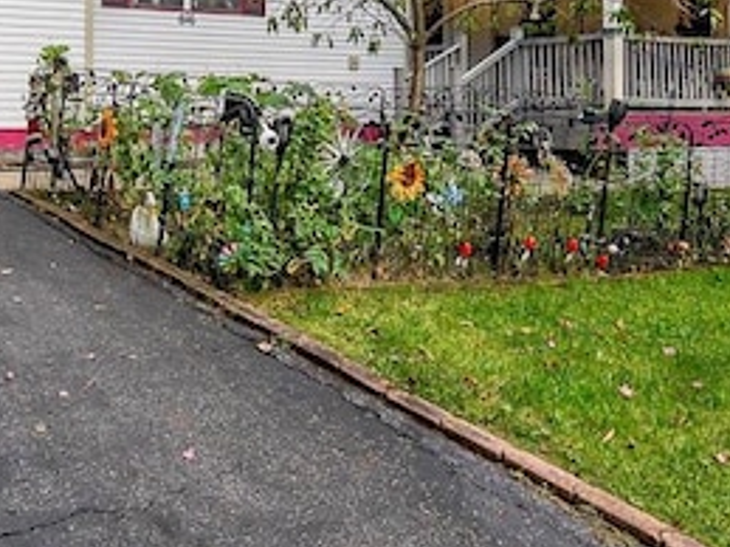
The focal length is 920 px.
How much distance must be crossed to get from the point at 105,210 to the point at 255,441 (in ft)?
13.0

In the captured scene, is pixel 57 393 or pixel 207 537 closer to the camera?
pixel 207 537

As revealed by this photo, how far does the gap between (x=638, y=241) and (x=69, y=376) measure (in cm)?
507

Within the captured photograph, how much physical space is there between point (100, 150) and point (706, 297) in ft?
15.1

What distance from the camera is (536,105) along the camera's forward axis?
13068 mm

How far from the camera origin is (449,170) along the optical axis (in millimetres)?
6590

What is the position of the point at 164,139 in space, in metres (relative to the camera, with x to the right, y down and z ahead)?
(-1.41, -0.94, 6.30)

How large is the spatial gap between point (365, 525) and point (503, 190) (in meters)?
4.06

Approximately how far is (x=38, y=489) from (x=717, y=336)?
432cm

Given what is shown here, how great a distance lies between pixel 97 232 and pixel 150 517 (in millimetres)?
4122

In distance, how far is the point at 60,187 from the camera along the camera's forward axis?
26.8 feet

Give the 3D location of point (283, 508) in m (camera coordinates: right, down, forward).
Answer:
(-0.30, 0.80, 3.28)

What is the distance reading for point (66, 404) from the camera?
388cm

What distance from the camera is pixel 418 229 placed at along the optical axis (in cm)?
652

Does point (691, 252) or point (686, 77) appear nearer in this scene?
point (691, 252)

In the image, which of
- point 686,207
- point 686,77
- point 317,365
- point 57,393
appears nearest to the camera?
point 57,393

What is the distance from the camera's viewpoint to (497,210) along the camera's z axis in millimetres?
7040

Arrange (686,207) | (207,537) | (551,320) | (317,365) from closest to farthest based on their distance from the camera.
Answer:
(207,537)
(317,365)
(551,320)
(686,207)

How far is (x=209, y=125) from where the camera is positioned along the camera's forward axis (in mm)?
6418

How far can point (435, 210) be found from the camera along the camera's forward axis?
661 centimetres

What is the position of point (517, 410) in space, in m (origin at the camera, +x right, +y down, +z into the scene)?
(0.65, 0.60, 4.42)

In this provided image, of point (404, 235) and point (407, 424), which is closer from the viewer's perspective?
point (407, 424)

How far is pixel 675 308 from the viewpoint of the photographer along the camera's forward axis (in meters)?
6.61
